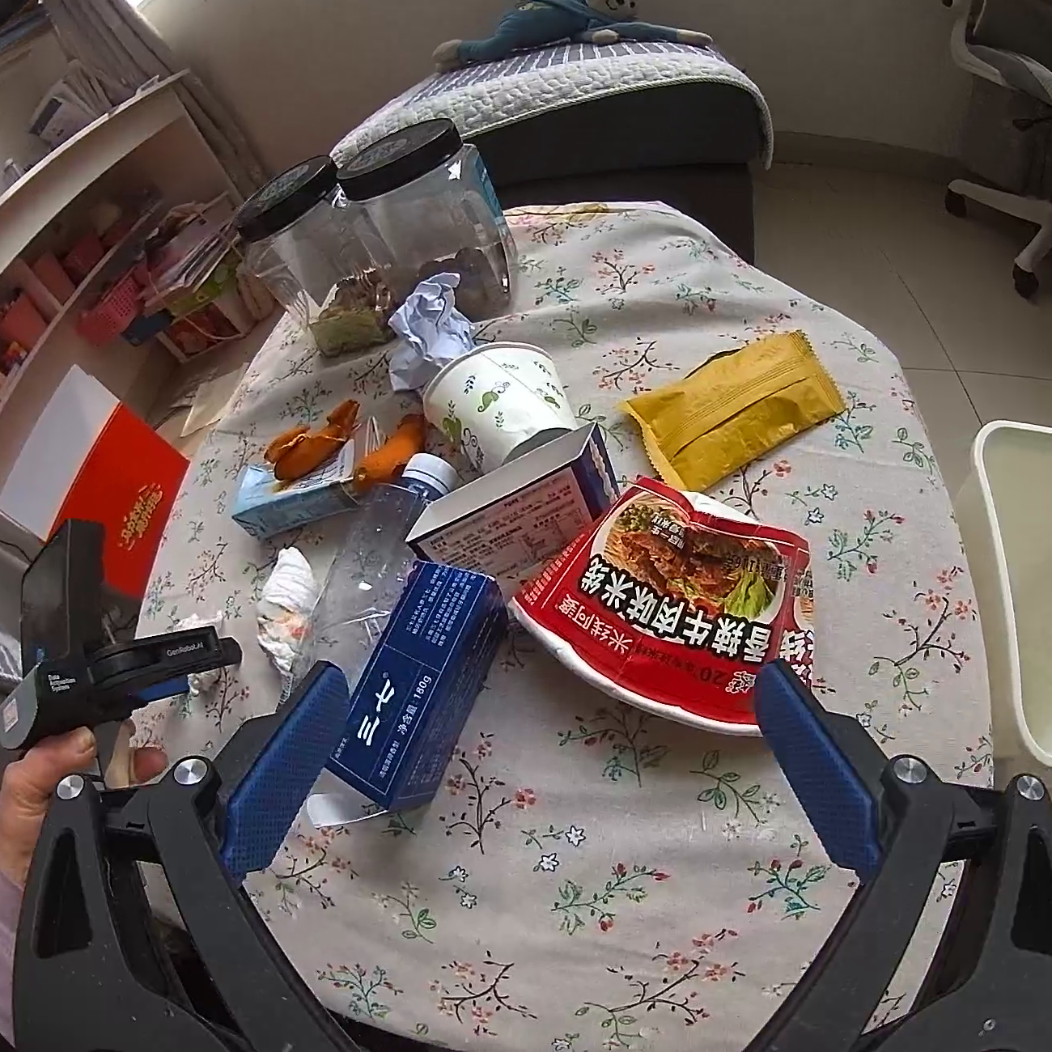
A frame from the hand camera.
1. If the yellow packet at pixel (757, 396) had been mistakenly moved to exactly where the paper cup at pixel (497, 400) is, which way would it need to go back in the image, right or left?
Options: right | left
right
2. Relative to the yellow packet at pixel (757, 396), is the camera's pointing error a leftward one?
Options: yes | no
yes
